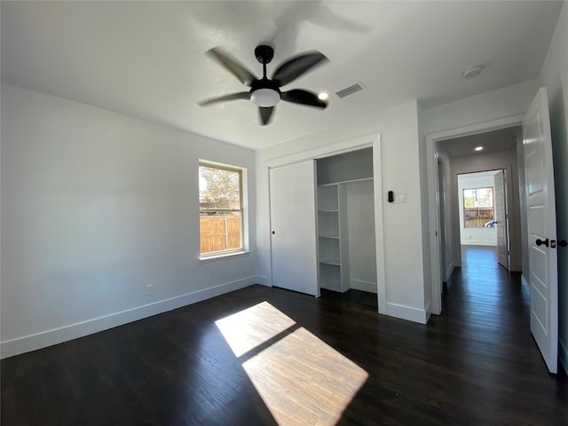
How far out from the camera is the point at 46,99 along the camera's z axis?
2439 millimetres

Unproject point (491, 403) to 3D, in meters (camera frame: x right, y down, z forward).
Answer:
(1.34, 1.23, 1.53)

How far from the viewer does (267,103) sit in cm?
187

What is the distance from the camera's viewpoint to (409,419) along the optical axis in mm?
1437

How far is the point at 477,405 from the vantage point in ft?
5.00

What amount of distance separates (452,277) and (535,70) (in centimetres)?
367

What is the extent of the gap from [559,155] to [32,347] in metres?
5.05

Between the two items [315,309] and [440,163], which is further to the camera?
[440,163]

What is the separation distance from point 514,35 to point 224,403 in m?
3.40

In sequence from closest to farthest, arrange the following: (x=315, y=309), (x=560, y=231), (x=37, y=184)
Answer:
(x=560, y=231) → (x=37, y=184) → (x=315, y=309)

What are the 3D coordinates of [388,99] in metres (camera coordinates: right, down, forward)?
(1.20, -1.30, 2.73)

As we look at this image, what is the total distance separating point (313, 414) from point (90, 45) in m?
3.02

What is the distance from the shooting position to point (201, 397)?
1677 mm

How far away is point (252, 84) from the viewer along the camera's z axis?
178 centimetres

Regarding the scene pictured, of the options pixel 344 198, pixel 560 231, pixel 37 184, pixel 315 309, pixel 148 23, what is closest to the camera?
pixel 148 23

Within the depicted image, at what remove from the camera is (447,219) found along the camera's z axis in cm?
489

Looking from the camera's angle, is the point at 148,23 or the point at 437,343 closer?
the point at 148,23

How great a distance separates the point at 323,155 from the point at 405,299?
2.24 metres

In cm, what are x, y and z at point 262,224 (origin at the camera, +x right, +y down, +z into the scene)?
(-42, 23, 453)

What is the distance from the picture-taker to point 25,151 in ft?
7.63

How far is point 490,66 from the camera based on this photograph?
84.7 inches

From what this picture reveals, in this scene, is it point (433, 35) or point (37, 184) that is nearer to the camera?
point (433, 35)

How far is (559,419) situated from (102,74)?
4142mm
